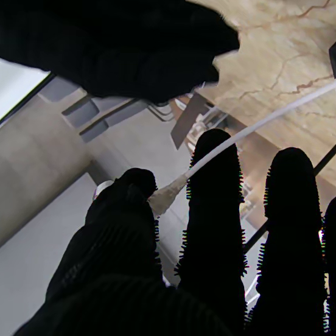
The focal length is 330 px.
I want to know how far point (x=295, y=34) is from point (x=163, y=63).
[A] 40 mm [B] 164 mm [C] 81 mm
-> [B]
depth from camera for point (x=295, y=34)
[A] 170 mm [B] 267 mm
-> [B]
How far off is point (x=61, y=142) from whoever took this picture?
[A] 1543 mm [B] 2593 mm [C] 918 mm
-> [C]
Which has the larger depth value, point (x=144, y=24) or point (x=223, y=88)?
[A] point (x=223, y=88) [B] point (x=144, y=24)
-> [A]
